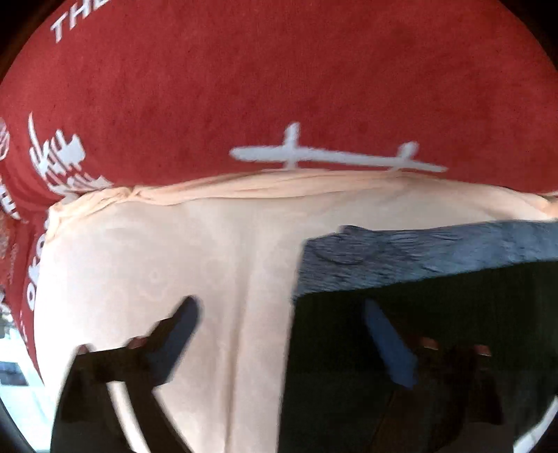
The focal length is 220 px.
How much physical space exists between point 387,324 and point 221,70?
15.6cm

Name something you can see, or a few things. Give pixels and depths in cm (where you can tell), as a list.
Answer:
- red blanket [279, 87]: 9.5 cm
- blue patterned waistband [419, 254]

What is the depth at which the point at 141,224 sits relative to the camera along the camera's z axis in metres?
0.214

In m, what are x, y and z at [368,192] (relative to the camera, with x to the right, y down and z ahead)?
(0.079, -0.041, 0.182)

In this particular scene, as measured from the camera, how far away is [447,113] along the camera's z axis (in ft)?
0.270

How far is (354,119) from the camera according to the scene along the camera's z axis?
0.336ft

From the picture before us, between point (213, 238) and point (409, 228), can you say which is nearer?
point (409, 228)

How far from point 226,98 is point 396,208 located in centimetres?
15.8

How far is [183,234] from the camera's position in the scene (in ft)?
0.661

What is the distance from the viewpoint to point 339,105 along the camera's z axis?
9.8 centimetres

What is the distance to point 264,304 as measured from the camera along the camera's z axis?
0.168m

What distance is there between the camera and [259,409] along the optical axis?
0.442 ft

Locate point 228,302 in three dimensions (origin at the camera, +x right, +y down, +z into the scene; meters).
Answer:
(-0.044, 0.055, 0.172)

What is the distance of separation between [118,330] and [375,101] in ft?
0.975

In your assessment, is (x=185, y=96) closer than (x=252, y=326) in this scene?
Yes

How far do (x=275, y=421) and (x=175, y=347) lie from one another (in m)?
0.120

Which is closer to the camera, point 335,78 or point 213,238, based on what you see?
point 335,78

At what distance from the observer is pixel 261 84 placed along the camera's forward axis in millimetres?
95
